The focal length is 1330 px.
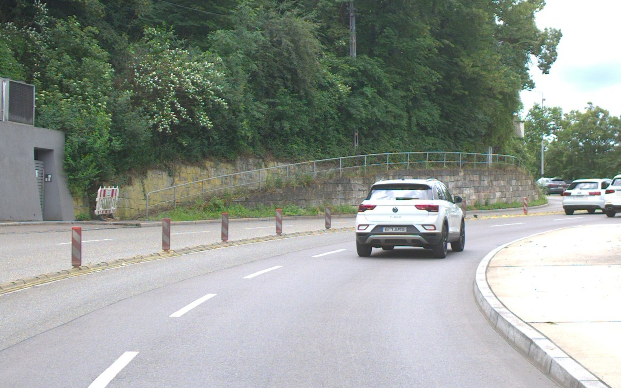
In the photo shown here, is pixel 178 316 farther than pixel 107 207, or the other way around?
pixel 107 207

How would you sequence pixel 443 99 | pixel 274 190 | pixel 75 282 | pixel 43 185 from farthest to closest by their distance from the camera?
pixel 443 99 → pixel 274 190 → pixel 43 185 → pixel 75 282

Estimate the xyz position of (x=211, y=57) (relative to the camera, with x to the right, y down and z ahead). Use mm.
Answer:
(-3576, -4942, 48243)

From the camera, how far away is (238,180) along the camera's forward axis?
50758mm

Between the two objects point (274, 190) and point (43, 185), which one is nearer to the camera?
point (43, 185)

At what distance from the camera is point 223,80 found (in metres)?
48.3

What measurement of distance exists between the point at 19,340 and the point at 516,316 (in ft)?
16.9

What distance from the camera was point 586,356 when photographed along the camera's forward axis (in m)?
11.0

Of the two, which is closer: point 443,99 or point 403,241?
point 403,241

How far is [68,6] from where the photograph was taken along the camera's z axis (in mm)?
50393

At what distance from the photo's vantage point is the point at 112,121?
4184 centimetres

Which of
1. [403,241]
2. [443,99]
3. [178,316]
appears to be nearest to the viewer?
[178,316]

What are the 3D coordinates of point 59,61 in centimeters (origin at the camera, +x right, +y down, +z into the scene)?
(-840, -442, 4453)

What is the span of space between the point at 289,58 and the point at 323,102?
3052 millimetres

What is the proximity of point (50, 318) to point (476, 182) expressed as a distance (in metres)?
51.5

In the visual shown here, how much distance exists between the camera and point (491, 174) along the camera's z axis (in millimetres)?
66925

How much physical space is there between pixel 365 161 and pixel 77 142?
2015 cm

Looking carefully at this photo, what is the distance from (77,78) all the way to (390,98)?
766 inches

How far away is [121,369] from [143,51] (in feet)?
124

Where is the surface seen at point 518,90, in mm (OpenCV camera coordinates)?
(10299, -5108, 65700)

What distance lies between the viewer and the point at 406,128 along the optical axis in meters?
62.2

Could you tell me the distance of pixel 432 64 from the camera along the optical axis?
201 ft

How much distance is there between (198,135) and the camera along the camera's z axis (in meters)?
48.1
